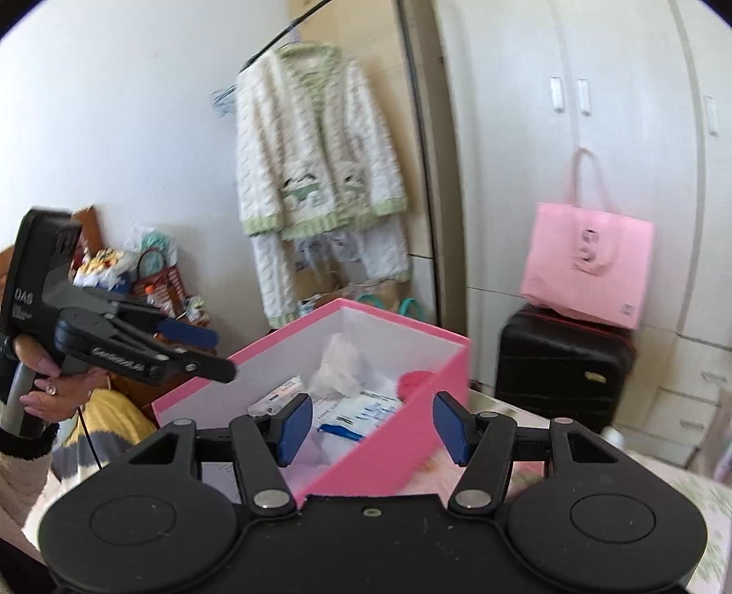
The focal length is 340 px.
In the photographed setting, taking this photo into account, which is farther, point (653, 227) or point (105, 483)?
point (653, 227)

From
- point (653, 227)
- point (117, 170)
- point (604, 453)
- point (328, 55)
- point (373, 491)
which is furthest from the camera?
point (117, 170)

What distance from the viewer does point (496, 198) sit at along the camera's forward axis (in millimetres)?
886

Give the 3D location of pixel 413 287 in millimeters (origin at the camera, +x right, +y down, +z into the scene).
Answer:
(172, -150, 1394)

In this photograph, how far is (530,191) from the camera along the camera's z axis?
0.809m

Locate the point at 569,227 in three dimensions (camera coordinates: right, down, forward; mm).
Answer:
(484, -236, 712)

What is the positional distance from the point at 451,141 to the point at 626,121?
0.666m

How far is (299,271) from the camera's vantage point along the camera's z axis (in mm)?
1547

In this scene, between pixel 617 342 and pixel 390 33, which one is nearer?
pixel 617 342

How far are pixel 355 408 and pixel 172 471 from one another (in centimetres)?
35.3

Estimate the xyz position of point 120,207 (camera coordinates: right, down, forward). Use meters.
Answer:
(-1.047, -0.487, 1.079)

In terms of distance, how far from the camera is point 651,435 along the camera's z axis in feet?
2.637

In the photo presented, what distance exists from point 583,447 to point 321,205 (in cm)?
102.0

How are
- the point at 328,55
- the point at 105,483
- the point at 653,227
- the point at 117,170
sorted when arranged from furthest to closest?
the point at 117,170
the point at 328,55
the point at 653,227
the point at 105,483

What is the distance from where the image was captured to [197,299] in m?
1.294

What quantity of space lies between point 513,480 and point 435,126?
112.2cm

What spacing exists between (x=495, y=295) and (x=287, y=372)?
0.793 m

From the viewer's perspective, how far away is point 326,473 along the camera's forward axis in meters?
0.221

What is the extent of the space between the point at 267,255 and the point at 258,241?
0.053 meters

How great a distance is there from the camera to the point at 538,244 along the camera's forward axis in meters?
0.770

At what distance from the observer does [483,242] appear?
0.978m

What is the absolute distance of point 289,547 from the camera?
0.045 m

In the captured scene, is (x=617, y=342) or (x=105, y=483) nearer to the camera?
(x=105, y=483)
